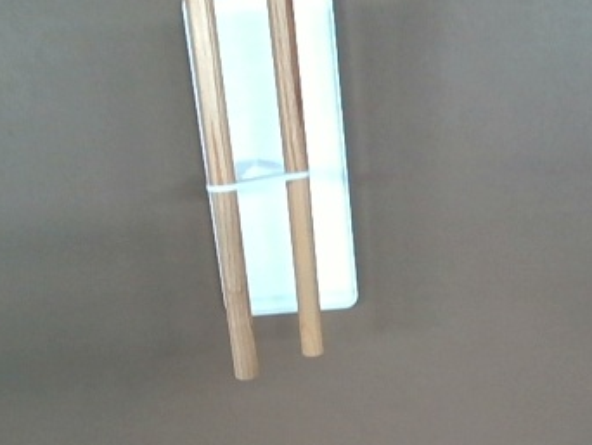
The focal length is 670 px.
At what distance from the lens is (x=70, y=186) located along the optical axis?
20.97 inches

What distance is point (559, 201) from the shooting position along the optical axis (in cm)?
51.1

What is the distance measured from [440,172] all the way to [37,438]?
404 millimetres

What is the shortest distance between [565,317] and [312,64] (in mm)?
282

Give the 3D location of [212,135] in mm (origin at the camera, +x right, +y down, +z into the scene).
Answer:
(-46, -48, 393)

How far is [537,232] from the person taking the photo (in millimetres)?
517

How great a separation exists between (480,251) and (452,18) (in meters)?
0.175

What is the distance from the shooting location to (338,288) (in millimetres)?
530

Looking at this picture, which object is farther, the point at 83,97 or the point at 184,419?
the point at 184,419

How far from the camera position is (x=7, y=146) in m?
0.530

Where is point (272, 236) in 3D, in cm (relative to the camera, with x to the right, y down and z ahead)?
(-1.7, 1.1, 51.3)

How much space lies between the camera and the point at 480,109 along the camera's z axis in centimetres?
50.3

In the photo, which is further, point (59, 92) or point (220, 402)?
point (220, 402)

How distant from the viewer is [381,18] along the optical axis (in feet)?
1.630

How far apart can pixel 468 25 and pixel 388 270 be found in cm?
19.1

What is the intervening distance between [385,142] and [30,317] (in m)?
0.315

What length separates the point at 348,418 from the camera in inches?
21.85

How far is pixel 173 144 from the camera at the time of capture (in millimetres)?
523

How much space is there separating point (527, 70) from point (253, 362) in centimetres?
29.2

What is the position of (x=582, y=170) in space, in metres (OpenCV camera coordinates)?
(0.221, -0.040, 0.506)

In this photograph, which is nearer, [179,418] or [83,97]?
[83,97]
